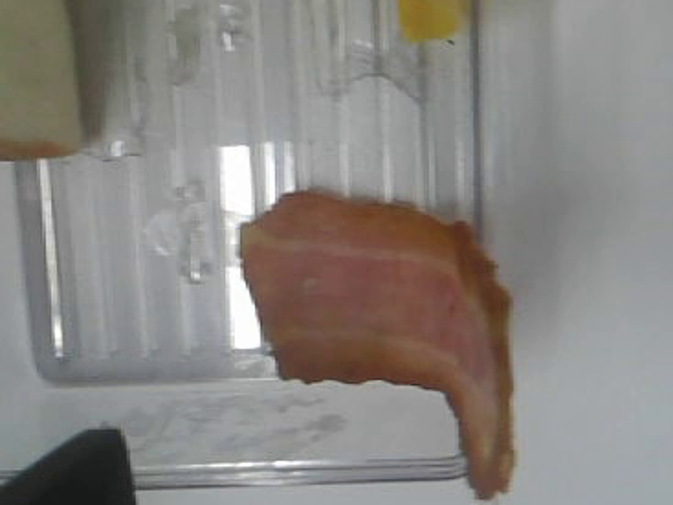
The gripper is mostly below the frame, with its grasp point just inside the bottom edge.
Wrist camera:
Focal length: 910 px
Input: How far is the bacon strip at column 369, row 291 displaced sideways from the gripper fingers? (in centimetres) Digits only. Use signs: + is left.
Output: 2.4
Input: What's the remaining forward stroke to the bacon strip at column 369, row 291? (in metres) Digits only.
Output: 0.117
